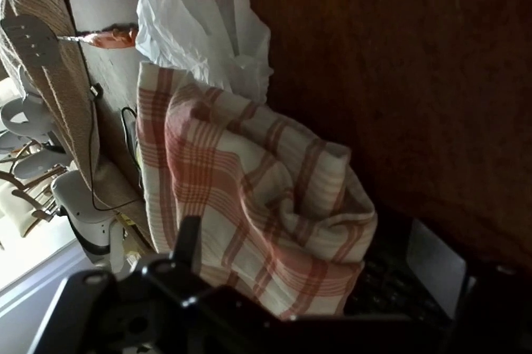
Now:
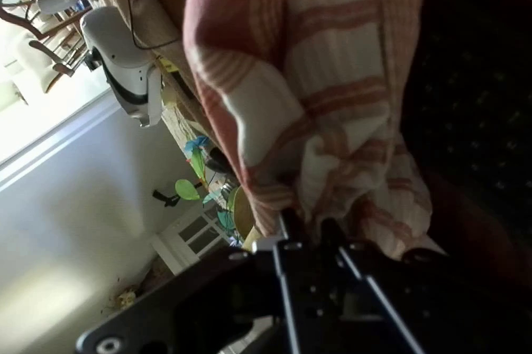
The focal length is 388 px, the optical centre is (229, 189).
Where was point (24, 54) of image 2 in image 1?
[5, 201]
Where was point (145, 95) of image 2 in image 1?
[107, 246]
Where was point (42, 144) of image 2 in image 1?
[9, 292]
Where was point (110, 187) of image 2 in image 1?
hidden
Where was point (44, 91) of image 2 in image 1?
[22, 236]
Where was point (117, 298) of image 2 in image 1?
out of view
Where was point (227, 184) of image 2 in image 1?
hidden
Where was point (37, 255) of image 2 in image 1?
out of view
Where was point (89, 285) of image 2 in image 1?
out of view
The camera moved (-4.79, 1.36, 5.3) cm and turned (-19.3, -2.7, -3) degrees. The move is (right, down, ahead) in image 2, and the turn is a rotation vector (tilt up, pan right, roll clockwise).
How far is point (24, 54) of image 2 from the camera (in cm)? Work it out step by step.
Match in image 1: (5, 201)
Lens distortion: small
With the camera's turn undone = (5, 201) rotated by (19.3, 2.7, 3) degrees = (21, 56)
Shift in x = 21 - 24 = -3 px, too small to triangulate
Depth by eye ≈ 413.1 cm
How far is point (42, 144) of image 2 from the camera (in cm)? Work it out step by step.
Match in image 1: (9, 292)
Lens distortion: small
With the camera's turn undone = (9, 292) rotated by (19.3, 2.7, 3) degrees = (36, 148)
Shift in x = 36 - 42 = -6 px, too small to triangulate
Depth by eye ≈ 180.5 cm
